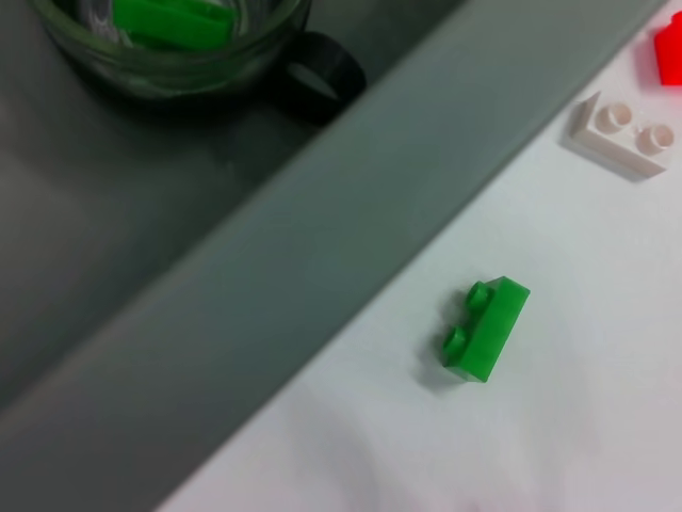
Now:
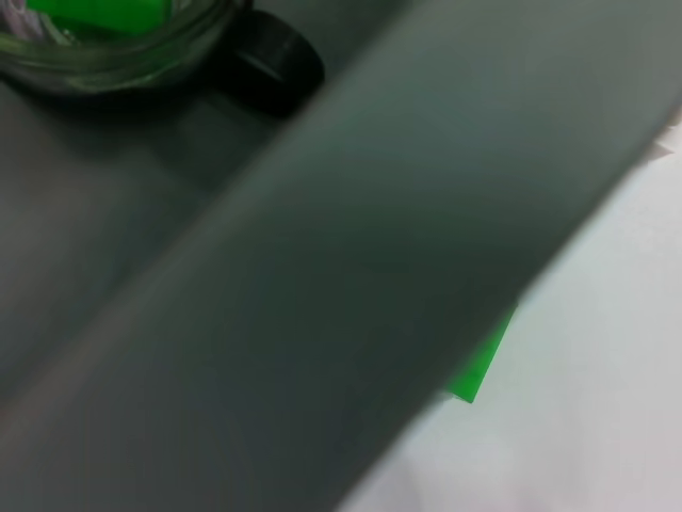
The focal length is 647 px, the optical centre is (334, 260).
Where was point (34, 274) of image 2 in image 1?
[103, 255]
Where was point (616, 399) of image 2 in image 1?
[614, 388]
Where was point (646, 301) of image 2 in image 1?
[641, 301]
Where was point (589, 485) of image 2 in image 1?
[589, 466]
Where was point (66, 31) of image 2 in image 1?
[142, 46]
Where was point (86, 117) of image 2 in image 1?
[154, 122]
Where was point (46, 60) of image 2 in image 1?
[139, 64]
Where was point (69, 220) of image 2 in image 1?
[135, 209]
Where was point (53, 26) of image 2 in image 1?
[132, 41]
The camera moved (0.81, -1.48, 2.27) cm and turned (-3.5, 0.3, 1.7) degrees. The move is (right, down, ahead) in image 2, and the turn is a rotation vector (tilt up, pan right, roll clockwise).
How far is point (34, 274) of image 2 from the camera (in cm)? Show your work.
Match in image 1: (103, 255)
Lens distortion: small
With the camera's turn undone = (103, 255) rotated by (3.5, -0.3, -1.7) degrees = (98, 222)
Shift in x = 98 − 34 = 64 px
Pixels from centre = 98 − 334 = -236 px
Depth = (focal length × move right − pixels from centre × move ahead) ÷ shift = (647 × 0.81 − (-236) × 2.27) ÷ 64 = (524.07 − (-535.72)) ÷ 64 = 1059.79 ÷ 64 = 16.6 cm
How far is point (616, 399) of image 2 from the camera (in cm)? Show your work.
Match in image 1: (614, 388)
Lens distortion: small
With the camera's turn undone = (614, 388) rotated by (3.5, -0.3, -1.7) degrees = (610, 339)
Shift in y = 339 − 399 = -60 px
Pixels from centre = 339 − 260 = 79 px
Depth = (focal length × move down − pixels from centre × move ahead) ÷ shift = (647 × (-1.48) − 79 × 2.27) ÷ (-60) = (-957.56 − 179.33) ÷ (-60) = -1136.89 ÷ (-60) = 18.9 cm
